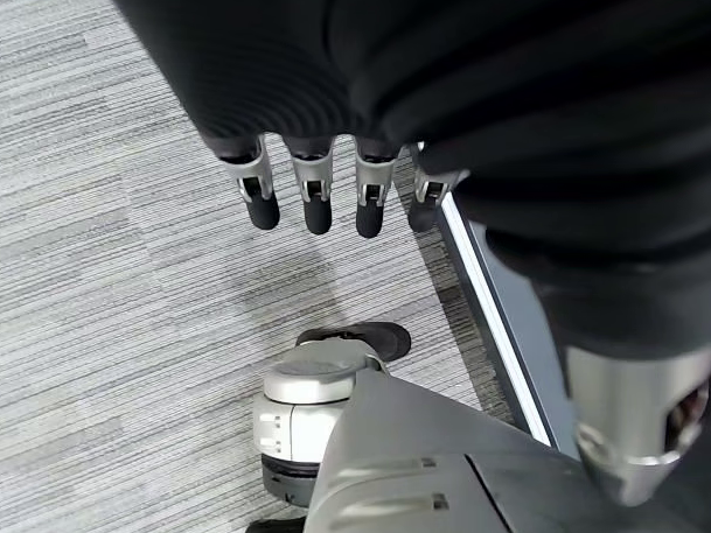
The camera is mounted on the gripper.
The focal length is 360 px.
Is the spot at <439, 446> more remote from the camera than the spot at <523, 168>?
Yes.
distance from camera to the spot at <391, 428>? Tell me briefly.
The distance from the camera to the spot at <391, 428> is 154 mm.
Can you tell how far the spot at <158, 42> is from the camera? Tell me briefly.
The camera sees the spot at <158, 42> at a depth of 67 mm.
